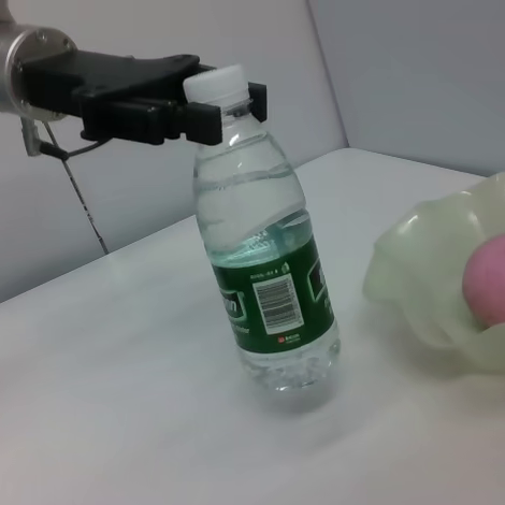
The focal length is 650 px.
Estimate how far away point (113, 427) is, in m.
0.475
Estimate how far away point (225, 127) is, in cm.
34.7
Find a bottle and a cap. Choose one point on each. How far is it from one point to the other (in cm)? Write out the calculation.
Bottle: at (251, 215), depth ≈ 35.3 cm
Cap: at (224, 86), depth ≈ 34.0 cm
Offset across the image ≈ 6.8 cm
Depth offset = 35.3 - 34.0 = 1.3 cm
Straight-line distance = sqrt(offset across the image^2 + depth offset^2) = sqrt(6.8^2 + 1.3^2) = 6.9 cm
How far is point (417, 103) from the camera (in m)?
0.698
